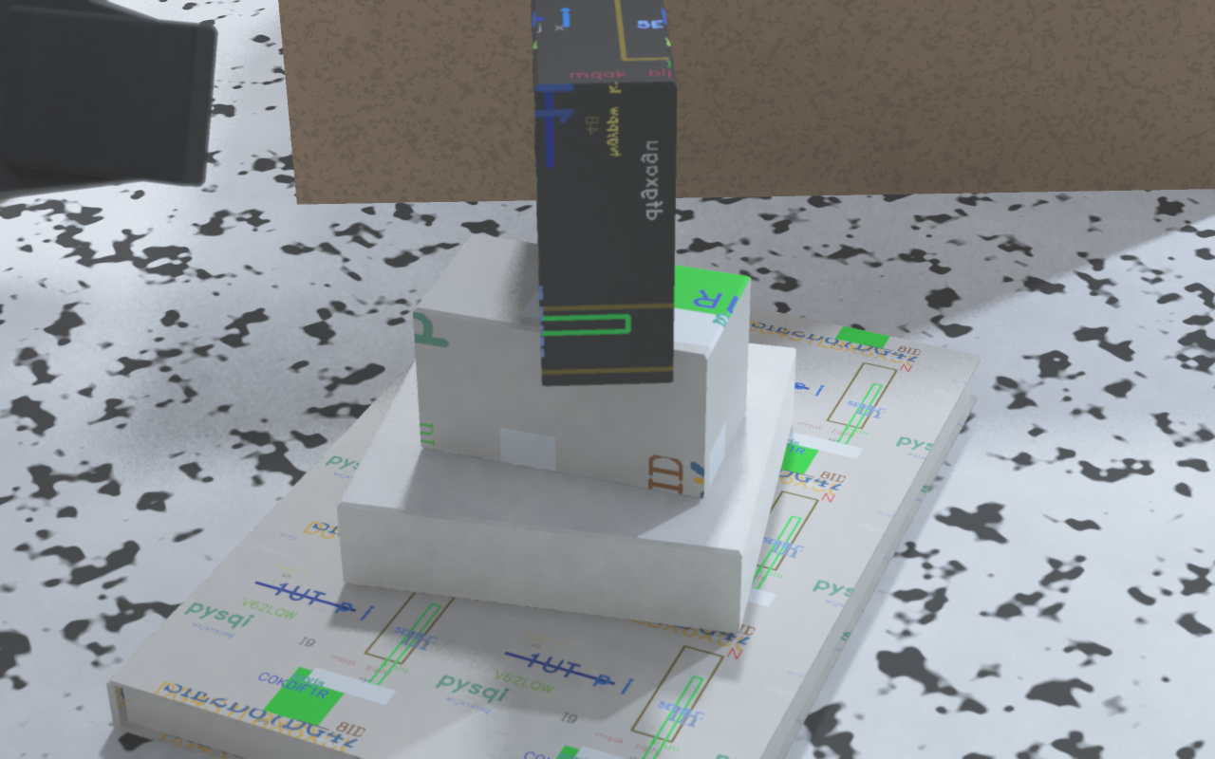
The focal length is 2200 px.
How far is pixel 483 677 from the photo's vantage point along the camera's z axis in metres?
0.46

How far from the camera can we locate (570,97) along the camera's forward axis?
40.8cm

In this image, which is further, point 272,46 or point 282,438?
point 272,46

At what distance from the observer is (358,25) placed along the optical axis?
24.91 inches

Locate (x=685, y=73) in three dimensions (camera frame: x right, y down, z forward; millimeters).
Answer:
(23, -90, 644)

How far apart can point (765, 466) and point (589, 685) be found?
66 millimetres

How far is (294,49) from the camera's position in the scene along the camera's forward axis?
2.088ft

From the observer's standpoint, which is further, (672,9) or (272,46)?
(272,46)

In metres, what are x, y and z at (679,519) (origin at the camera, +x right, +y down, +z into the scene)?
(0.015, 0.030, 0.467)

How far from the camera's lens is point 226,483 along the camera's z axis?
0.54 meters

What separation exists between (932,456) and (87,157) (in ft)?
0.98

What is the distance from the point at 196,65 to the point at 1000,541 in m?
0.29

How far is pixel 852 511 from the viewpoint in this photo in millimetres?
507

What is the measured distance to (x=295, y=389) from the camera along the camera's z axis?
57.7 cm

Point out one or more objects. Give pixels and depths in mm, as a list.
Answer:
- box (605, 191): 419 mm

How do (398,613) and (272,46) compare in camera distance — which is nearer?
(398,613)

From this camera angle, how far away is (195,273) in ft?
2.06

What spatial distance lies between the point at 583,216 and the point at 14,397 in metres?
0.22
